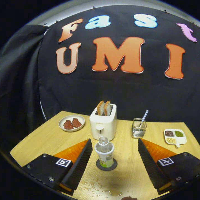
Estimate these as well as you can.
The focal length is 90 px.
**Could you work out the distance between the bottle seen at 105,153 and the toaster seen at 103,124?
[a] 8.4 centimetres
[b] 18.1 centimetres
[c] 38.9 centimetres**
[b] 18.1 centimetres

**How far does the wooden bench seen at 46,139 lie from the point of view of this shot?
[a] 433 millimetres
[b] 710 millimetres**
[a] 433 millimetres

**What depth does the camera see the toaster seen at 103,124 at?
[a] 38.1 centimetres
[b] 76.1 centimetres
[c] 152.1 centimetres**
[a] 38.1 centimetres

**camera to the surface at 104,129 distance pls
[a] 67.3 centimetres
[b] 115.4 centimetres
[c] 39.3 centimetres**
[c] 39.3 centimetres

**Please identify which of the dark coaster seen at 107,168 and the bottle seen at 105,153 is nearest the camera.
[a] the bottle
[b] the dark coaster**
[a] the bottle

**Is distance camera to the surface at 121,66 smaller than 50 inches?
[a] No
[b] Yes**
[b] Yes

